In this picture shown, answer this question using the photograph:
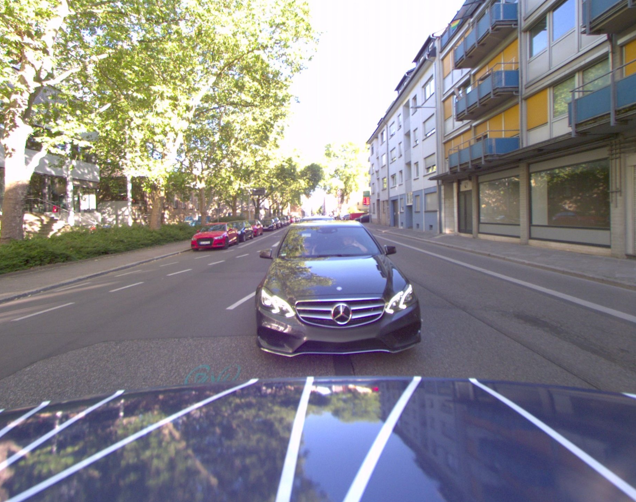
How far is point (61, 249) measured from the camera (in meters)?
11.1

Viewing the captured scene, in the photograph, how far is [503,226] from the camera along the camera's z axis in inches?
582

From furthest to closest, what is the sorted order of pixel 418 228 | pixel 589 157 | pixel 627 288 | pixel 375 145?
pixel 375 145 > pixel 418 228 > pixel 589 157 > pixel 627 288

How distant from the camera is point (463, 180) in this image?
18490mm

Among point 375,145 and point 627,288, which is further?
point 375,145

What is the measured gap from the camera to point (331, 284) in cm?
362

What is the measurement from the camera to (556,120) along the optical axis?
11.1 m

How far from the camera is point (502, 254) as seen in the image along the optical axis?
1192 cm

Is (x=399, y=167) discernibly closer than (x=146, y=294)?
No

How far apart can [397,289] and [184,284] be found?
6463 millimetres

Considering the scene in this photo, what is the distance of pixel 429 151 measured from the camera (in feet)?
75.0

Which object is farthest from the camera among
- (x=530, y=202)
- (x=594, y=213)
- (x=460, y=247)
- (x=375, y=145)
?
(x=375, y=145)

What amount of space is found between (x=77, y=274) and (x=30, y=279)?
1126mm

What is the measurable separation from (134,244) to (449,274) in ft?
46.7

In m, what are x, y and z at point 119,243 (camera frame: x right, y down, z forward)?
(-9.27, -0.39, 14.66)

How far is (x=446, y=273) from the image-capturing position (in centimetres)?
918

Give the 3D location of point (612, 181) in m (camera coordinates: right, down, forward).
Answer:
(8.39, -2.01, 9.05)

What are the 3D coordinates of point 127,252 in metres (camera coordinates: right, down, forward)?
(-8.86, 0.02, 14.62)

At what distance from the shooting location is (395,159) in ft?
111

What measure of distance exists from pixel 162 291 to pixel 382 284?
19.7 ft

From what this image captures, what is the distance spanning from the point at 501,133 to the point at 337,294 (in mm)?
14895

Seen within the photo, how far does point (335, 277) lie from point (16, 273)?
10.5 meters

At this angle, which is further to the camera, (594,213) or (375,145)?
(375,145)
